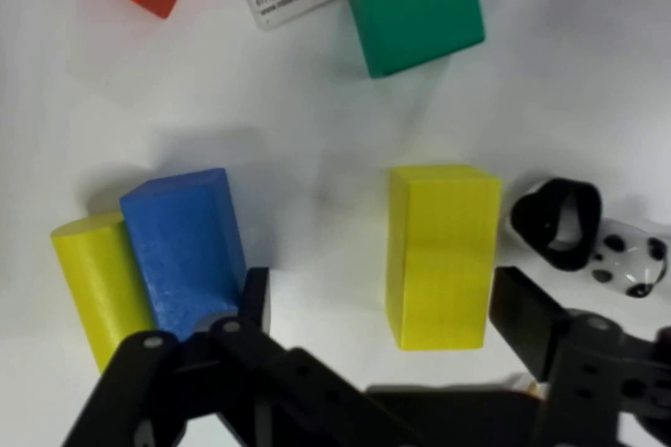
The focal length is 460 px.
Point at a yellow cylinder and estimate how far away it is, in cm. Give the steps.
Position in the image: (101, 274)
Edge pixels: (74, 301), (141, 277)
Span in pixels = sqrt((141 - 74)**2 + (301 - 277)**2) = 71 px
True span ~ 2.4 cm
Distance = focal length * true span / span in pixels = 460 * 2.4 / 71 = 15.5 cm
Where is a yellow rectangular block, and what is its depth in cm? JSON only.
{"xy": [450, 261], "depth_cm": 13.9}
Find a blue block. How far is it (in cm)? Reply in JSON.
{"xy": [176, 254], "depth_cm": 14.3}
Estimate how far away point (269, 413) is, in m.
0.098
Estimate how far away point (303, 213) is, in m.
0.172
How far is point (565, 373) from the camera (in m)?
0.091
